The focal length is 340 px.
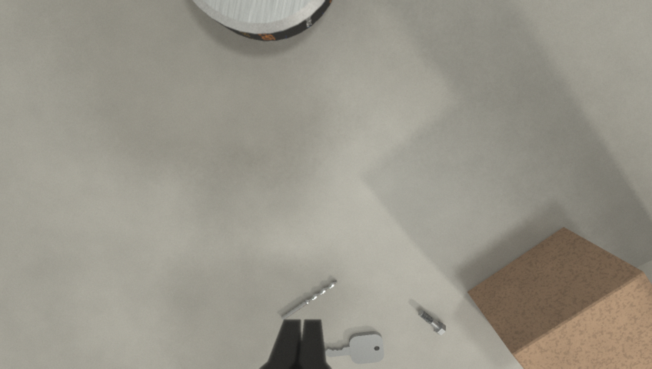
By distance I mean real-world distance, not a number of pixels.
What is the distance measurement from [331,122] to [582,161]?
0.164 meters

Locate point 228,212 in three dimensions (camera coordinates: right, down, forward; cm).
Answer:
(-6.5, 1.9, 23.0)

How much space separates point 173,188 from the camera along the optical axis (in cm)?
22.5

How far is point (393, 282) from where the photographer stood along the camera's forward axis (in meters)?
0.244

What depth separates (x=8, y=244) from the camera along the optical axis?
0.769 ft

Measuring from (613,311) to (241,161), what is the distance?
0.224 m

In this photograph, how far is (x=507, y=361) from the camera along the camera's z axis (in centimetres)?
26.2

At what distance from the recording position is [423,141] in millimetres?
218

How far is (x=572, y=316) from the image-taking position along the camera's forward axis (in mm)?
182

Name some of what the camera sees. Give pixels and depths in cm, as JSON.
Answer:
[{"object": "box", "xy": [570, 307], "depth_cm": 18.6}, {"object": "key", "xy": [360, 348], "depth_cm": 25.4}, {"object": "bolt", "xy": [432, 322], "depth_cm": 24.6}]

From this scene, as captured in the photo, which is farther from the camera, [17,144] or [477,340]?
[477,340]

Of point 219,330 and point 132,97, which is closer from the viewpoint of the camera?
point 132,97

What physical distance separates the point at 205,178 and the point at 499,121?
0.623 ft

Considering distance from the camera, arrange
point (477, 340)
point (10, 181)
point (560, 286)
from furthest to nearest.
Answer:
point (477, 340) → point (10, 181) → point (560, 286)

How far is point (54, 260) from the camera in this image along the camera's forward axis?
0.238 m

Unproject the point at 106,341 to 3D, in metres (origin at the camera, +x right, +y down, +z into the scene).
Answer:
(-0.163, 0.116, 0.255)

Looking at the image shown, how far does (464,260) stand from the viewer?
240 mm

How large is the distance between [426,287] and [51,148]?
0.265 metres
